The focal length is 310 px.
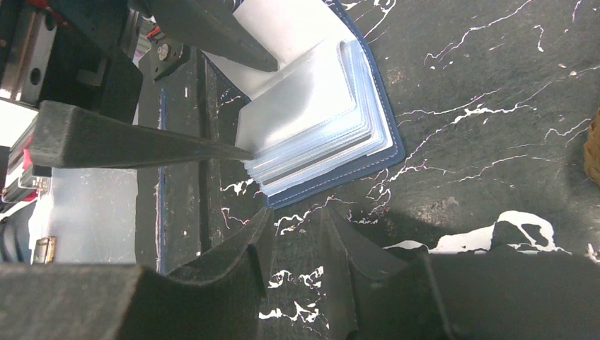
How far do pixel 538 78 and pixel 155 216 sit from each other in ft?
1.106

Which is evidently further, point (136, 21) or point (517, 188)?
point (136, 21)

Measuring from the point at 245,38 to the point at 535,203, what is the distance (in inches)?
6.71

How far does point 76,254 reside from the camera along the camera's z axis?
461 mm

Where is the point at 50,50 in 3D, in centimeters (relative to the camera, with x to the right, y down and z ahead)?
(-9.7, -4.8, 11.8)

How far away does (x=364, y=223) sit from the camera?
180 mm

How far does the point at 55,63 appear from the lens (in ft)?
0.412

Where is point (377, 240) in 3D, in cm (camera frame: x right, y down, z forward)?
(4.3, 3.8, 17.3)

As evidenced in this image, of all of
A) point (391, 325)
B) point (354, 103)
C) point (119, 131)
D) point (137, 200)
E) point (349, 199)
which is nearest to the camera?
point (391, 325)

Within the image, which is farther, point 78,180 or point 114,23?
point 78,180

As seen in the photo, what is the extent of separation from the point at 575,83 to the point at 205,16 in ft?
0.572

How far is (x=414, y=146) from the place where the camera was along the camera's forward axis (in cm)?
16.7

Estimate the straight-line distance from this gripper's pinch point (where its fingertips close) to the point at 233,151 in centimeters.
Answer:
6.3

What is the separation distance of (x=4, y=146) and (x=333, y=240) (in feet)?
3.436

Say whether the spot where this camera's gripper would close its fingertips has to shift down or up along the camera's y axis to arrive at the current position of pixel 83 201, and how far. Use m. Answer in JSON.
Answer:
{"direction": "down", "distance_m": 0.025}

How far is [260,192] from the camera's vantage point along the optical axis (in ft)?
0.773

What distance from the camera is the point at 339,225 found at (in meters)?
0.112

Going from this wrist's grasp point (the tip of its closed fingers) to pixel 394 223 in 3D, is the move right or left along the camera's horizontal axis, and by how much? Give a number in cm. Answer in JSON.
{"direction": "right", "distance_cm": 5.3}

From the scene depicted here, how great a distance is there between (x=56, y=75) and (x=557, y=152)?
0.705ft

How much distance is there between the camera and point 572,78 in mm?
129

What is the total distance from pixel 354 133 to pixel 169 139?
97 millimetres

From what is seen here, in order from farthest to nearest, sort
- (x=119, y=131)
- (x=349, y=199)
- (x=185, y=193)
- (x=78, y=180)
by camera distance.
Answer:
(x=78, y=180) → (x=185, y=193) → (x=349, y=199) → (x=119, y=131)

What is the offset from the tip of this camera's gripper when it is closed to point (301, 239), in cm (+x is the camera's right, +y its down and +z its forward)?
(0.3, 2.5, 5.6)

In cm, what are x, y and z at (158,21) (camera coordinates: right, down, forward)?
(-8.3, -8.8, 17.7)

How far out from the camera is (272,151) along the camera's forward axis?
197 millimetres

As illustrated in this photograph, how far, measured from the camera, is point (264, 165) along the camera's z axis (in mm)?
203

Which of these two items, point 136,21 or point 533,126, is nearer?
point 533,126
